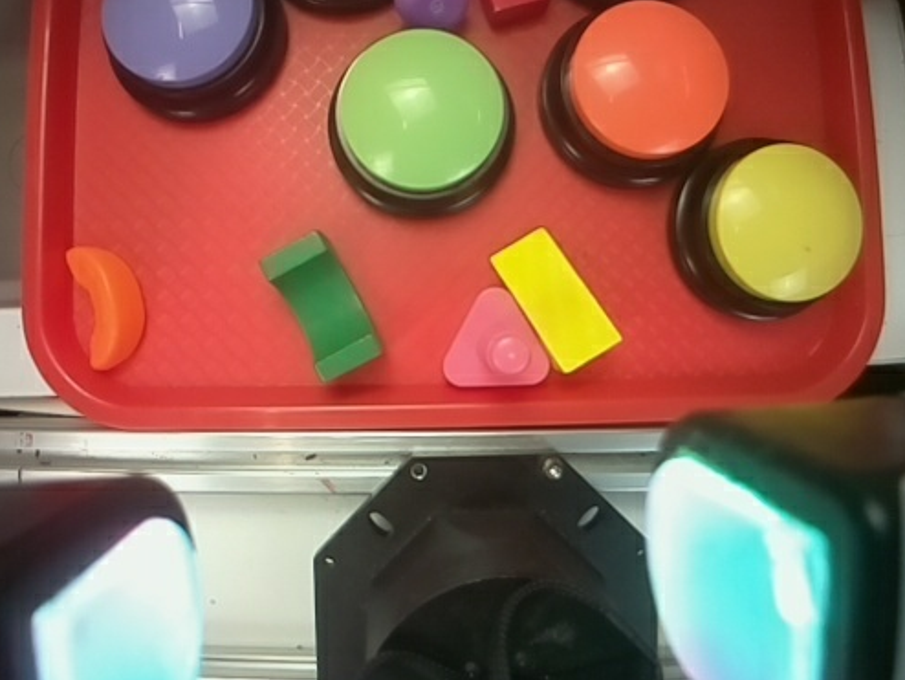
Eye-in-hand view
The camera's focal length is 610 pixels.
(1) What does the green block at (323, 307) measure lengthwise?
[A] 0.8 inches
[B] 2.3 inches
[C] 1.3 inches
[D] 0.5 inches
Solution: [B]
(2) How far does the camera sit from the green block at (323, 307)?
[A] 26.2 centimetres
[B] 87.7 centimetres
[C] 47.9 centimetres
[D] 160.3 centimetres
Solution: [A]
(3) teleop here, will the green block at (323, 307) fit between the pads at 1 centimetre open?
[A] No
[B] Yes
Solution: [A]
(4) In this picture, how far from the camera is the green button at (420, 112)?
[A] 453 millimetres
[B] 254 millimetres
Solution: [B]
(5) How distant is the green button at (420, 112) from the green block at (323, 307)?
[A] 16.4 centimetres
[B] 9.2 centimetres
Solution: [B]
